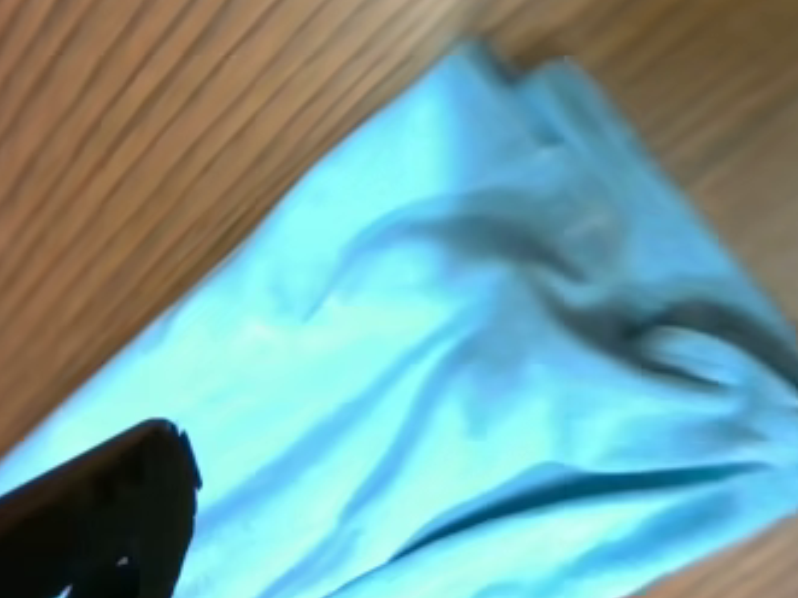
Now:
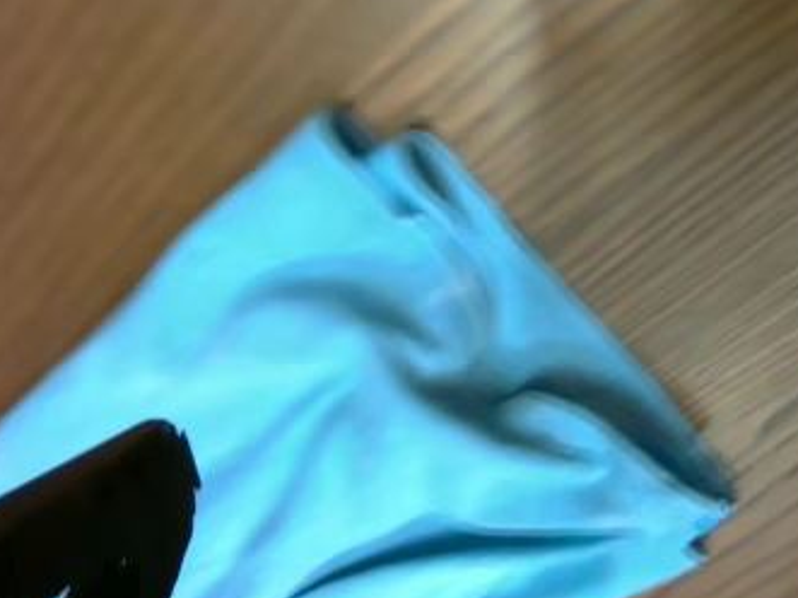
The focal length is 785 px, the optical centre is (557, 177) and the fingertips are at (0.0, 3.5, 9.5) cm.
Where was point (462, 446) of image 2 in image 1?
[591, 384]
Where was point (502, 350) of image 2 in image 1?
[635, 285]
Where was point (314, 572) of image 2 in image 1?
[421, 530]
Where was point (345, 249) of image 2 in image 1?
[483, 182]
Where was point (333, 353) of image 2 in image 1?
[463, 292]
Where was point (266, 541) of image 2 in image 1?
[373, 498]
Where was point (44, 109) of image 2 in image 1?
[156, 45]
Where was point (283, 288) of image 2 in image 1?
[412, 225]
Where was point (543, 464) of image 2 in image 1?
[676, 397]
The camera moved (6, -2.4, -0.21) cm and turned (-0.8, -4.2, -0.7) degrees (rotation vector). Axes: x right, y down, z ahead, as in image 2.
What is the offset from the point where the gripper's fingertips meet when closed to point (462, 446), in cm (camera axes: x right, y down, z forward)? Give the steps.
Same point in image 1: (591, 384)
Lens distortion: small
Corrected for the turn = (591, 384) rotated by (0.8, 4.2, 0.7) degrees = (646, 374)
Parallax in x = 646 - 462 = 184 px
Pixels from centre = 646 - 557 = 89 px
Depth = (focal length · move right - pixels from centre · move ahead) / parallax = (785 · 6 - 89 · (-0.21)) / 184 = (4710 - (-18.69)) / 184 = 4728.69 / 184 = 25.7 cm
Right of the camera = (x - centre x) · depth / focal length = (462 - 557) · 25.7 / 785 = -3.1 cm
Down from the camera = (y - centre y) · depth / focal length = (446 - 177) · 25.7 / 785 = 8.8 cm
Offset = (right, down, depth) - fingertips = (-3.1, 8.8, 25.7) - (0.0, 3.5, 9.5) = (-3.1, 5.3, 16.2) cm
Would the fingertips close on that exact spot? no
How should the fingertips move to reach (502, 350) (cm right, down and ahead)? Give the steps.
Same point in image 1: (635, 285)
Lens distortion: small
Corrected for the turn = (635, 285) rotated by (0.8, 4.2, 0.7) degrees = (692, 276)
Parallax in x = 692 - 502 = 190 px
Pixels from centre = 692 - 557 = 135 px
Depth = (focal length · move right - pixels from centre · move ahead) / parallax = (785 · 6 - 135 · (-0.21)) / 190 = (4710 - (-28.35)) / 190 = 4738.35 / 190 = 24.9 cm
Right of the camera = (x - centre x) · depth / focal length = (502 - 557) · 24.9 / 785 = -1.7 cm
Down from the camera = (y - centre y) · depth / focal length = (350 - 177) · 24.9 / 785 = 5.5 cm
Offset = (right, down, depth) - fingertips = (-1.7, 5.5, 24.9) - (0.0, 3.5, 9.5) = (-1.7, 2.0, 15.4) cm
Would the fingertips close on that exact spot? no
